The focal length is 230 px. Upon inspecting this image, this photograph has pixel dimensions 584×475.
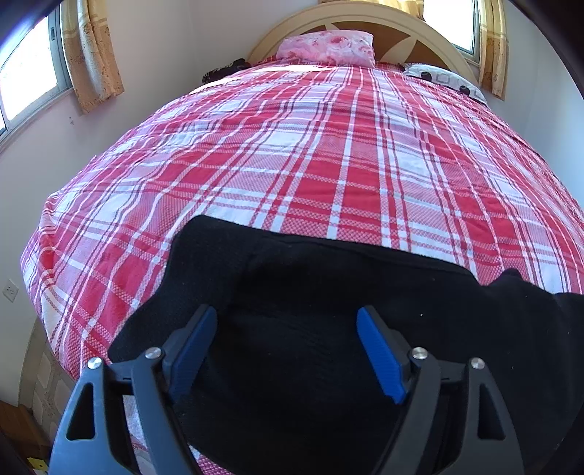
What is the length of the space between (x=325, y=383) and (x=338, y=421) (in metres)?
0.02

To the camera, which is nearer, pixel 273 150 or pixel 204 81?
pixel 273 150

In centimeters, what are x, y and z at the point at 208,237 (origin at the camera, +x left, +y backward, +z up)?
(4.6, -12.9, 0.7)

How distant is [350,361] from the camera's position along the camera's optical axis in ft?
0.33

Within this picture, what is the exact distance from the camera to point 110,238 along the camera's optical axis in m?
0.17

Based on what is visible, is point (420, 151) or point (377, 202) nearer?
point (377, 202)

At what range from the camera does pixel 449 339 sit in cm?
9.6

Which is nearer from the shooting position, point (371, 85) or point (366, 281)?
point (366, 281)

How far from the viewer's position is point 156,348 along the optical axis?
0.223ft

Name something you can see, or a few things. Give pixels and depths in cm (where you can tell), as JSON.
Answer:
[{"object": "pink floral pillow", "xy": [328, 45]}, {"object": "black pants", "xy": [328, 292], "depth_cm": 11.8}, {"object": "rounded cream headboard", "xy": [434, 40]}]

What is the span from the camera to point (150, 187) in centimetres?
21.0

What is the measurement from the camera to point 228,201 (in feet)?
0.61

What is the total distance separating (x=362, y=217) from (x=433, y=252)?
0.208ft

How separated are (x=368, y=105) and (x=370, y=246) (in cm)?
36.2

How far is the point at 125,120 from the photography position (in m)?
0.95

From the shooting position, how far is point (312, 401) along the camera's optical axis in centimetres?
9.0

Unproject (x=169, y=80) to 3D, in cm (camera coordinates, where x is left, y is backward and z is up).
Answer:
(85.7, -113.7, 125.0)

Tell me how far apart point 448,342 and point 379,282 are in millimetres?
58
